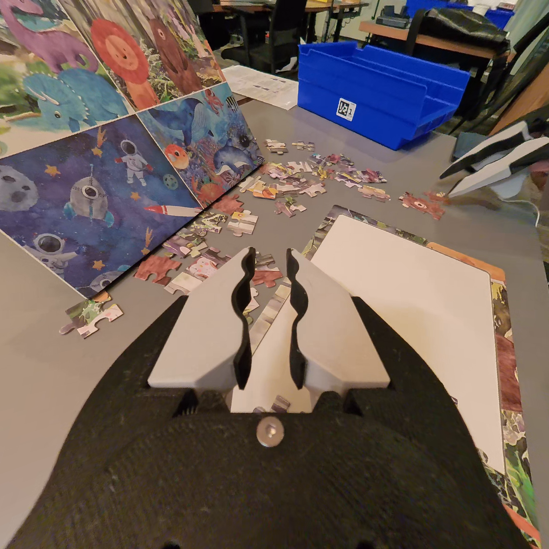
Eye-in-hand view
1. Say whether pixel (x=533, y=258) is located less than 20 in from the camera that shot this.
Yep
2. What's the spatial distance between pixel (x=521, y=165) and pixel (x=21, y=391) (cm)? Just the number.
52.6
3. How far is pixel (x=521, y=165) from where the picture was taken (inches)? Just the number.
10.8
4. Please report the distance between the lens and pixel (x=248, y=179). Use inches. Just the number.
13.4
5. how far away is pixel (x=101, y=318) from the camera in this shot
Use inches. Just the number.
7.6
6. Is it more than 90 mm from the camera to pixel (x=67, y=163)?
Yep
